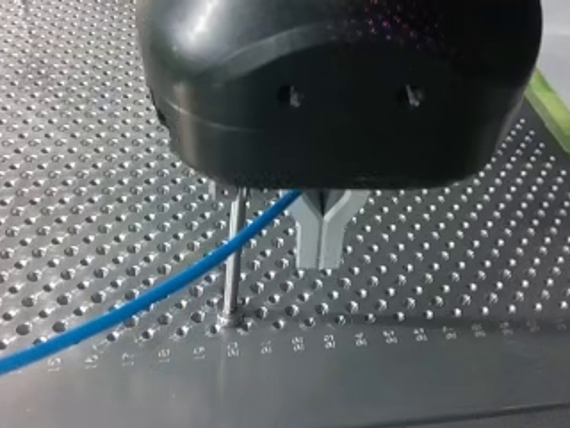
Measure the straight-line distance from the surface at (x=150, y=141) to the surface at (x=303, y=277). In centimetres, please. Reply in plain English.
The distance from the surface at (x=150, y=141) to the surface at (x=303, y=277) is 18.5 centimetres.

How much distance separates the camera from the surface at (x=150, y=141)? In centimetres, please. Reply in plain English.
The camera is separated from the surface at (x=150, y=141) by 45.5 centimetres.

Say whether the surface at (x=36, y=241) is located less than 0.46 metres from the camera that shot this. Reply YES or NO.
YES

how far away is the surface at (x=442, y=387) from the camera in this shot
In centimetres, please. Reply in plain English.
Measured from the camera, the surface at (x=442, y=387) is 31.8 centimetres away.

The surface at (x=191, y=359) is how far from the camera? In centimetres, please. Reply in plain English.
The range from the camera to the surface at (x=191, y=359) is 31.2 centimetres.

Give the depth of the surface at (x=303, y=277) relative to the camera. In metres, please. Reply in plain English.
In camera coordinates, the surface at (x=303, y=277) has a depth of 0.367 metres.

